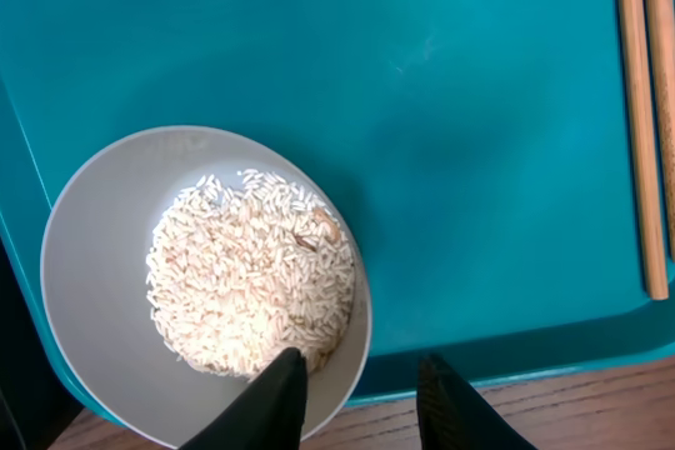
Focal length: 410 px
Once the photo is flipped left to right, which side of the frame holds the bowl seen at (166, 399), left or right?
Right
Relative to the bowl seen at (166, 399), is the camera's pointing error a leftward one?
No
